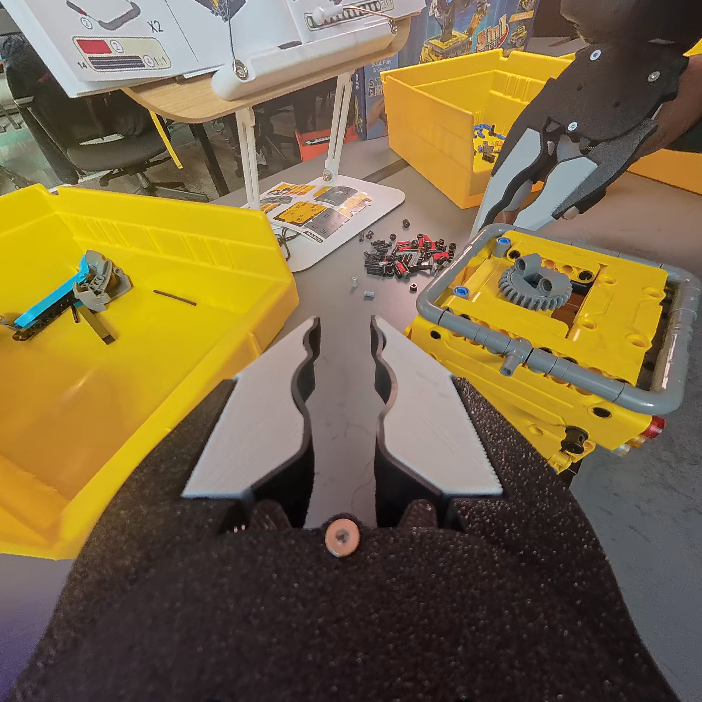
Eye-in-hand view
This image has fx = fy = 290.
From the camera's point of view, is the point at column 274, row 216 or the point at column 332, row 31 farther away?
the point at column 274, row 216

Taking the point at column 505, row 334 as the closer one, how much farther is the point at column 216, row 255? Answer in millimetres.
134 millimeters

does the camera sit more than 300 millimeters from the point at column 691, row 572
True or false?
false

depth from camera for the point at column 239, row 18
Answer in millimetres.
217 millimeters

